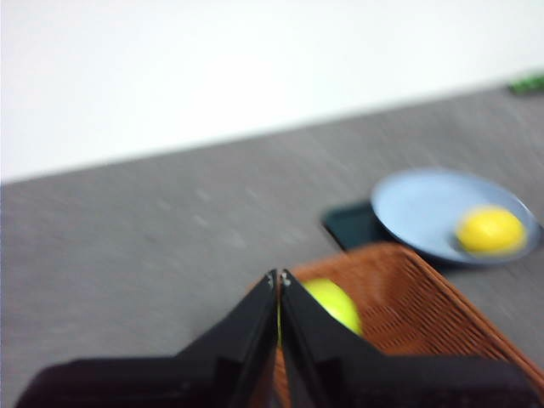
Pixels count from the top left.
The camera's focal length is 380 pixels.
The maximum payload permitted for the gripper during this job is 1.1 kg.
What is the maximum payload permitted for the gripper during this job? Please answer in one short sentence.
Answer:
The maximum permitted payload is 1.1 kg.
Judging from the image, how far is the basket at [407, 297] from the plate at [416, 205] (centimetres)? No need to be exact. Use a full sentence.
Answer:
The distance of the basket at [407, 297] from the plate at [416, 205] is about 21 cm.
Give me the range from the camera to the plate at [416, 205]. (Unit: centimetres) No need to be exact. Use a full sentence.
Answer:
Relative to the camera, the plate at [416, 205] sits at a depth of 59 cm.
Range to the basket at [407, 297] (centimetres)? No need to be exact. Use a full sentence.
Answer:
Measured from the camera, the basket at [407, 297] is 42 cm away.
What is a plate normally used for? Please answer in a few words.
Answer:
Holding or serving food
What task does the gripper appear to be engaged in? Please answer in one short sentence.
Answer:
The gripper appears to be moving yellow items between a container and a plate.
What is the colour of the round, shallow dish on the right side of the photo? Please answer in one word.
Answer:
Blue
